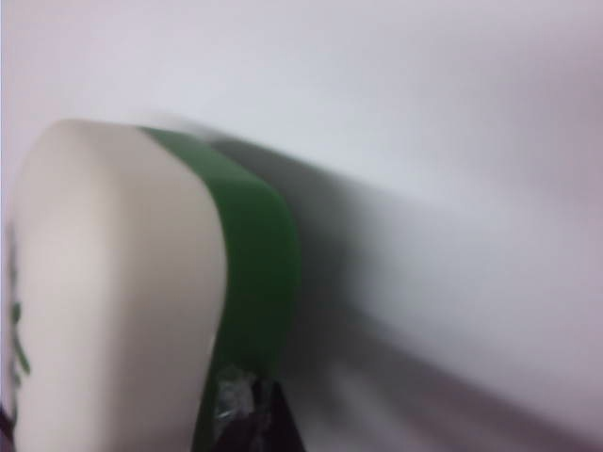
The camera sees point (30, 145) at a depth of 22 cm.
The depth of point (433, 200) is 11 cm.
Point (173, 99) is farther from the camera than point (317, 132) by 3 cm.
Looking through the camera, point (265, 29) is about 13 cm away.
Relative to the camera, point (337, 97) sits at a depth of 12 cm.
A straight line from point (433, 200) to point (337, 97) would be 4 cm long.
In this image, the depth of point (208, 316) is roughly 8 cm.
